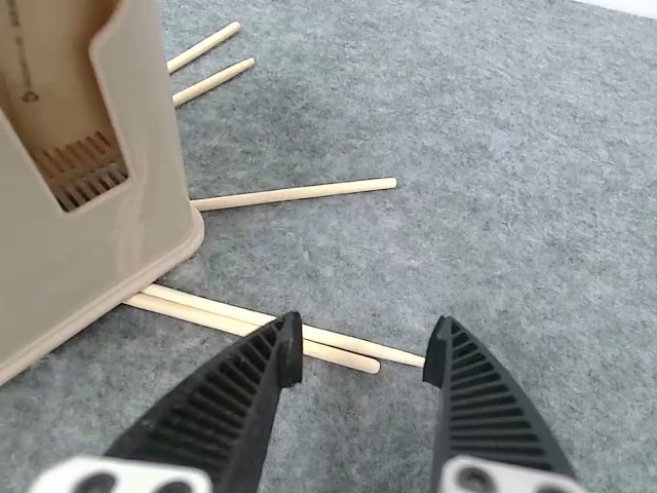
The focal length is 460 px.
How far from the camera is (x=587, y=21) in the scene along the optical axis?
33.9cm

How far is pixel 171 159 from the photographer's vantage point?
6.29 inches

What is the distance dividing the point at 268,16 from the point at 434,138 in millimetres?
143

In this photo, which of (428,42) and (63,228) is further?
(428,42)

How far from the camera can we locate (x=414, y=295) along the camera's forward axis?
0.668ft

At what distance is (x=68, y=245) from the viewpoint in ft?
0.489

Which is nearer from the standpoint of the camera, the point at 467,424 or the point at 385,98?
the point at 467,424

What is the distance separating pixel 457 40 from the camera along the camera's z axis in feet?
1.024

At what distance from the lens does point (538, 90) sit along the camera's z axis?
0.289m

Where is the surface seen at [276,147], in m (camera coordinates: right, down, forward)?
(-0.025, -0.050, 0.246)

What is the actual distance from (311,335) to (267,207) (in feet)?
0.222

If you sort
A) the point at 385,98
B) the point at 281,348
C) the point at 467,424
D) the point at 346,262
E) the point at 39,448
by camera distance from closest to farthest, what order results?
the point at 467,424 → the point at 281,348 → the point at 39,448 → the point at 346,262 → the point at 385,98

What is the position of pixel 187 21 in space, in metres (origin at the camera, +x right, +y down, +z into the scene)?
(-0.087, -0.141, 0.298)

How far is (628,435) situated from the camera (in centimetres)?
17.8

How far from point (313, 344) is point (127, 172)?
0.093m

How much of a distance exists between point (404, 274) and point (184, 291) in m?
0.096

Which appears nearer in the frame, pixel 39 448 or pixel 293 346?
pixel 293 346

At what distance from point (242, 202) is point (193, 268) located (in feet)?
0.131

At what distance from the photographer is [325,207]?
0.226 m

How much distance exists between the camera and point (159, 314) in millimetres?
188

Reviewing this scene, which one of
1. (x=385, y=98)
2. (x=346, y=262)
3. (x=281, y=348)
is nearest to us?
(x=281, y=348)

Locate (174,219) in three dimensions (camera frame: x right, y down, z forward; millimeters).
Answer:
(-58, -9, 181)

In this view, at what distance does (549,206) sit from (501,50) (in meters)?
0.130
